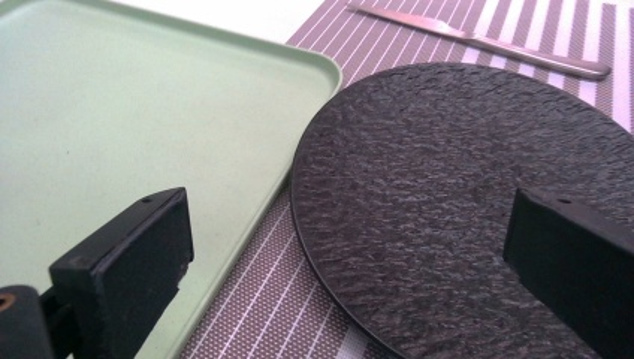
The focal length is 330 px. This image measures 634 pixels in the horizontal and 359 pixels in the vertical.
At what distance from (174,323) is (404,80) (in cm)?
21.1

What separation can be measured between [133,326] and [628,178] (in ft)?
0.811

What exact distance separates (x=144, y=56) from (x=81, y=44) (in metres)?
0.072

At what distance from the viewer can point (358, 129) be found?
8.41 inches

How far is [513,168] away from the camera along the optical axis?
7.81 inches

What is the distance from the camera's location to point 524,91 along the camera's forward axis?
224 mm

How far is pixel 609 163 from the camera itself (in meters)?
0.190

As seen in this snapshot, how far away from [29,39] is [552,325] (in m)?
0.473

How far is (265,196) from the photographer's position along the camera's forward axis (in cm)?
20.7

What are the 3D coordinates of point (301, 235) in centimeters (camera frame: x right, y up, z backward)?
(-0.8, -2.9, -16.6)

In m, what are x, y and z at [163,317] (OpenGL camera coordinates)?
(-0.078, -0.071, -0.166)

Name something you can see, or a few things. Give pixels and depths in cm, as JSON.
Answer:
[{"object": "striped mat", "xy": [254, 307], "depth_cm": 16.8}, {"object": "knife", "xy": [479, 41], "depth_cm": 28.5}, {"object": "dark round plate", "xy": [449, 202], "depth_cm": 18.9}]

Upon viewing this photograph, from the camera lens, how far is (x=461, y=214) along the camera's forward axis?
18.4 cm

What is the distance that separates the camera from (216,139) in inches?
9.28

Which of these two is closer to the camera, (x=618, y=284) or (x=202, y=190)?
(x=618, y=284)

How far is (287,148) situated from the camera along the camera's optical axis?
0.748 feet

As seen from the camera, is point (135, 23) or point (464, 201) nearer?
point (464, 201)

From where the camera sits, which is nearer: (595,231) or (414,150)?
(595,231)
